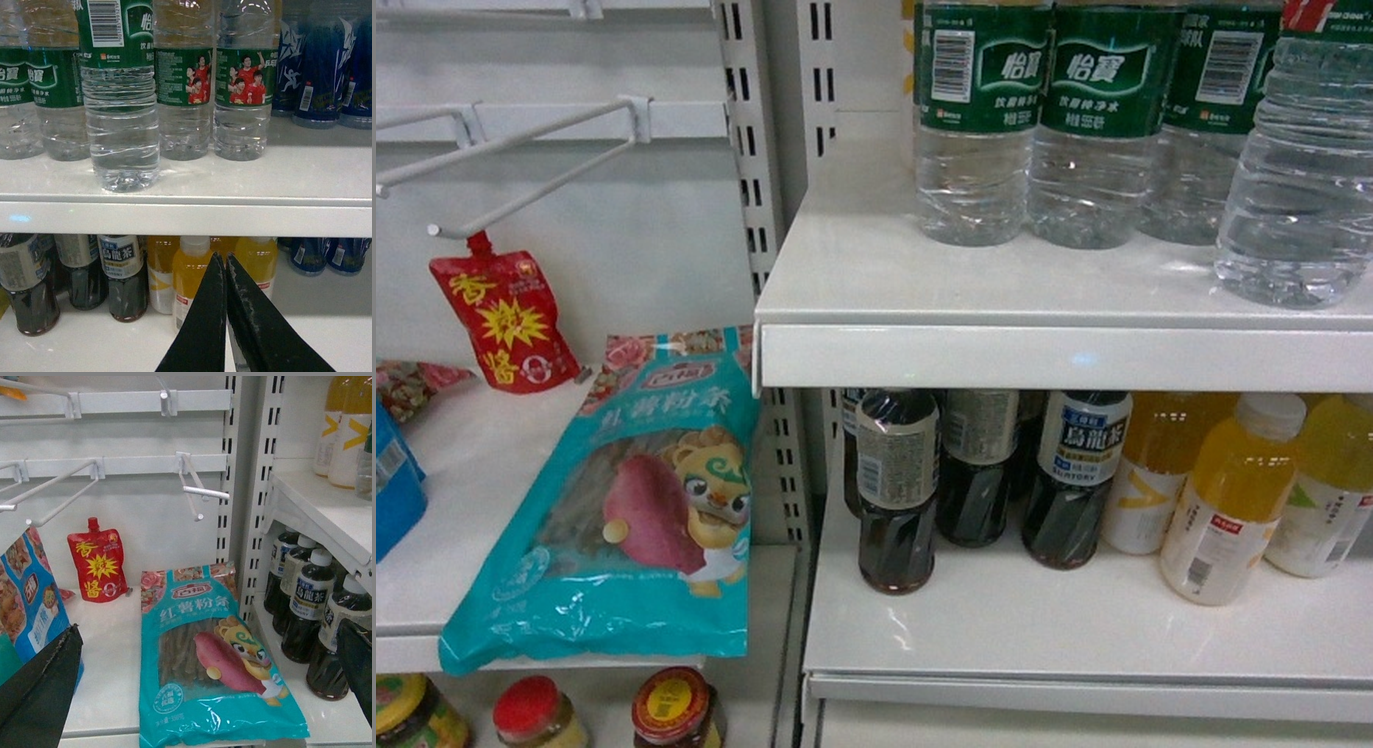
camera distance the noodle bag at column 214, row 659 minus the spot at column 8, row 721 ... 37.6 centimetres
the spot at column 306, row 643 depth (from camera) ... 54.1 centimetres
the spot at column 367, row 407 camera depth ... 42.7 centimetres
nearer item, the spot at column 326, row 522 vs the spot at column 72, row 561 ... the spot at column 326, row 522
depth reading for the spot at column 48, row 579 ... 43.0 centimetres
